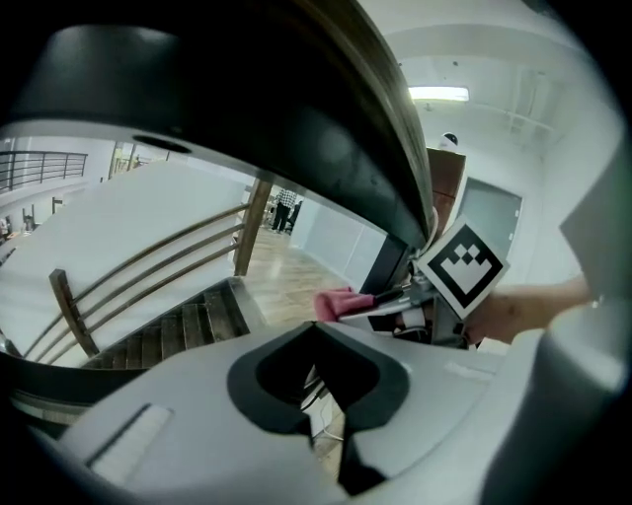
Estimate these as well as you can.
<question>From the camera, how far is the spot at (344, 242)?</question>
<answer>2.76 meters</answer>
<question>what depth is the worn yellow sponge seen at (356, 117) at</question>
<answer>I can't find the worn yellow sponge in this picture.</answer>
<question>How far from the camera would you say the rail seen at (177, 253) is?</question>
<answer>1.04 meters</answer>
